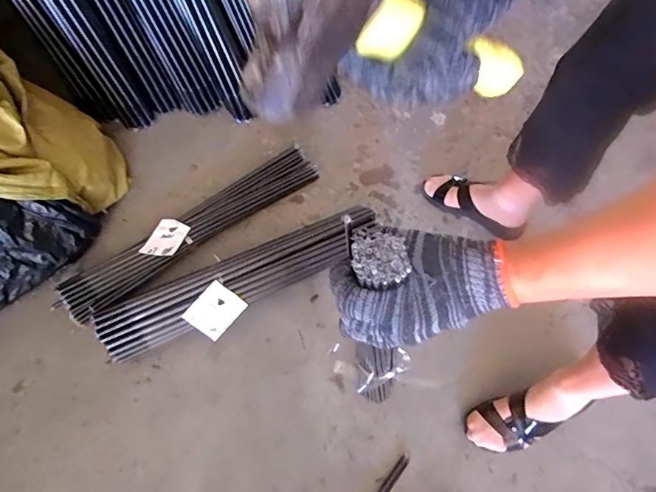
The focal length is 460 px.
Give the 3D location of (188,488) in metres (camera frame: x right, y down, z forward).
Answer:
(-0.229, 0.399, 0.766)

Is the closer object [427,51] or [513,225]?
[427,51]

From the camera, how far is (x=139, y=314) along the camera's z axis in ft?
2.791

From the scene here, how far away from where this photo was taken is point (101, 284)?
92.6 centimetres

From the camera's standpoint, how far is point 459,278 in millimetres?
317

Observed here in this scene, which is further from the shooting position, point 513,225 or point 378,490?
point 513,225

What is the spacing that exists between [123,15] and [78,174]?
376 mm

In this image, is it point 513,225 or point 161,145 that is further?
point 161,145

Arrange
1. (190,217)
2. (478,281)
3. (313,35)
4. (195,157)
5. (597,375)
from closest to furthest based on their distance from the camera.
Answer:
1. (313,35)
2. (478,281)
3. (597,375)
4. (190,217)
5. (195,157)

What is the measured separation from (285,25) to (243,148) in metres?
0.975

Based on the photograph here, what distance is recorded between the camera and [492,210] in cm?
88.9

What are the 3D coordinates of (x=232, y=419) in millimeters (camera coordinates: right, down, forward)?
(-169, 308, 823)

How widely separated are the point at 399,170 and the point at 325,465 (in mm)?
646

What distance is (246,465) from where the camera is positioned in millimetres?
786

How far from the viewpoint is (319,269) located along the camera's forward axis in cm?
93.1

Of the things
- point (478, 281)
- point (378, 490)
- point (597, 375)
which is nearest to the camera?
point (478, 281)

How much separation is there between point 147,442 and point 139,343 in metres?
0.170

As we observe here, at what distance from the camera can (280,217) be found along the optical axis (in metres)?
1.018

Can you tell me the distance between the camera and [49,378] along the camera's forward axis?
87.9cm

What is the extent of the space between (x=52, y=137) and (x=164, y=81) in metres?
0.315

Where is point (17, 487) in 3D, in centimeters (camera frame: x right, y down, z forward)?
(-51.8, 40.4, 79.1)

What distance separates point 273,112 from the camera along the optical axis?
207 millimetres

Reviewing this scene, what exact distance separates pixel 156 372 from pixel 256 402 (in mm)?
202
